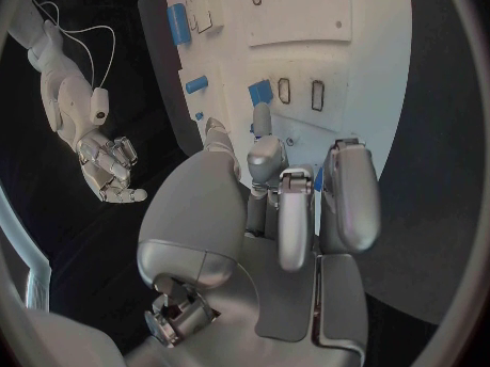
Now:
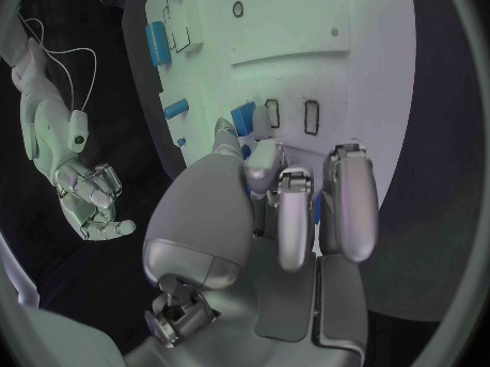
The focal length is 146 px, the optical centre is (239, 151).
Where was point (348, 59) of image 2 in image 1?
[350, 47]
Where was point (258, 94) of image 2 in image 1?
[273, 73]
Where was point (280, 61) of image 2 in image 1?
[292, 45]
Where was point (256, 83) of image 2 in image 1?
[271, 64]
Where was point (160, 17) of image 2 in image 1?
[181, 0]
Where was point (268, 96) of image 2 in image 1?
[281, 75]
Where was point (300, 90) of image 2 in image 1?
[308, 71]
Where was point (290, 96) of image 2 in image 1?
[300, 76]
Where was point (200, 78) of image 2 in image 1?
[219, 57]
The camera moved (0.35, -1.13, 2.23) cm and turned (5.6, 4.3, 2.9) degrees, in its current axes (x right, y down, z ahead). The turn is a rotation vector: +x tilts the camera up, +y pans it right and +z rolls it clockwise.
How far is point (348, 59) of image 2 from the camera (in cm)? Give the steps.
Match in image 1: (350, 47)
Lens distortion: too large to triangulate
Estimated depth ~ 8.0 cm
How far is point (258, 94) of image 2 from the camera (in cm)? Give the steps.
Match in image 1: (273, 73)
Lens distortion: too large to triangulate
Estimated depth ~ 13.6 cm
